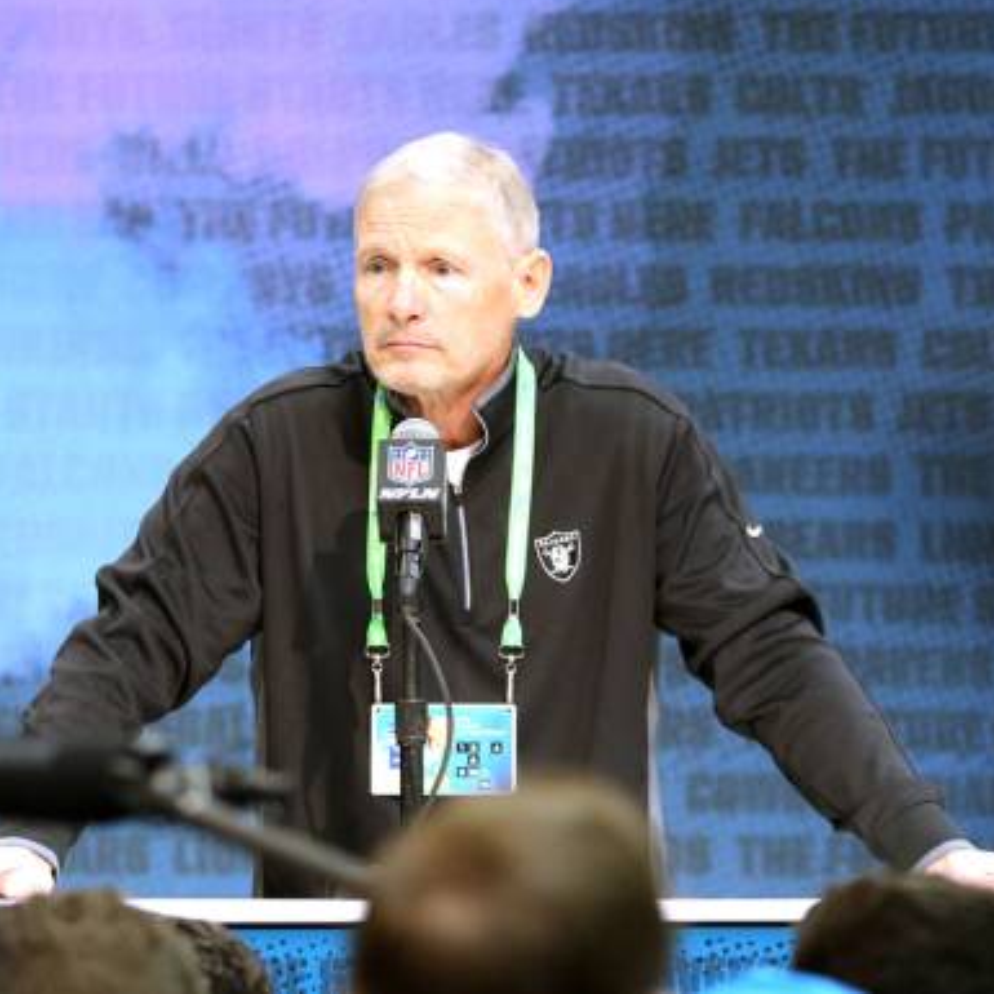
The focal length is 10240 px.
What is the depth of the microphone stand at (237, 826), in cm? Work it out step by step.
Edge pixels: (149, 781), (375, 871)
Physical span across the view ≈ 15.2 cm
Apparent span = √((375 - 149)² + (871 - 781)²) = 243 px
Depth = focal length · physical span / apparent span = 10240 · 15.2 / 243 = 640.5 cm
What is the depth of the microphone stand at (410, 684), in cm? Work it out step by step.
Edge pixels: (408, 511), (412, 816)
Physical span across the view ≈ 24.1 cm
Apparent span = √((412 - 408)² + (816 - 511)²) = 305 px
Depth = focal length · physical span / apparent span = 10240 · 24.1 / 305 = 809.1 cm
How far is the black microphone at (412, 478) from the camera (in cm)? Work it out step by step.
Edge pixels: (426, 420), (426, 535)
Physical span across the view ≈ 9.1 cm
Apparent span = 535 - 420 = 115 px
Depth = focal length · physical span / apparent span = 10240 · 9.1 / 115 = 810.3 cm
